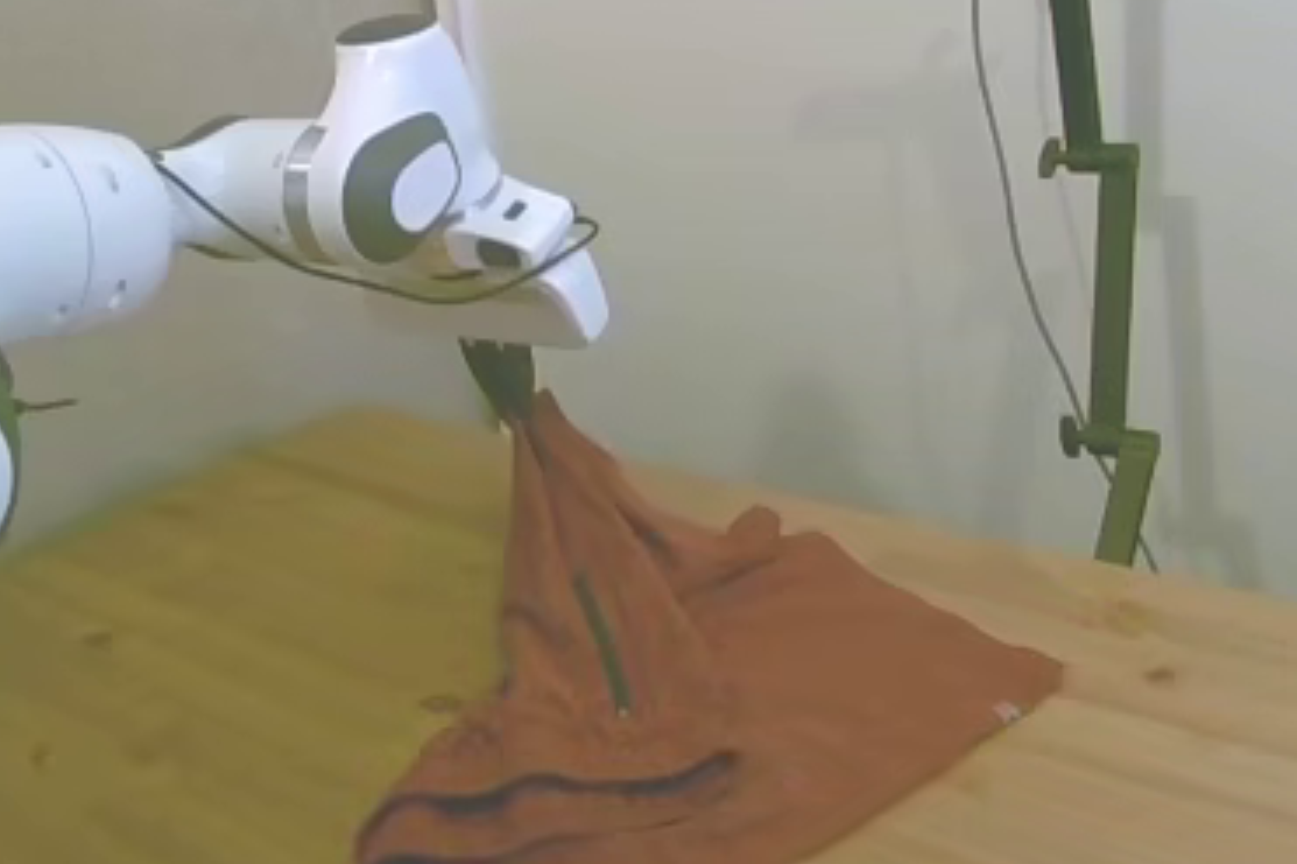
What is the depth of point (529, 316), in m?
0.994
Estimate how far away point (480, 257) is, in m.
0.957
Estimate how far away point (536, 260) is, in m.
0.942
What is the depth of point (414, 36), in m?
0.898
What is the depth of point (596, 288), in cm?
98.4
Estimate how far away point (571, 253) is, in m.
0.970
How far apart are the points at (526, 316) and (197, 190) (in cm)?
25.0
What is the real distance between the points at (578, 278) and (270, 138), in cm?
23.2
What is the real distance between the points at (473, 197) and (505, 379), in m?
0.173
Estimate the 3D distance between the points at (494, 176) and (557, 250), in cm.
6.8
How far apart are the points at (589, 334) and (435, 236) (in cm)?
12.9
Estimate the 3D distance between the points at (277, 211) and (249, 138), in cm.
6.0
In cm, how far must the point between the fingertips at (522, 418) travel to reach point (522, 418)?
1.8
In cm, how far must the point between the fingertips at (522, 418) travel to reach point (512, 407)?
2.3
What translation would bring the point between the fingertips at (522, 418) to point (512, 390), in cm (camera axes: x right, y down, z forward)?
-0.7, -2.5, -3.2
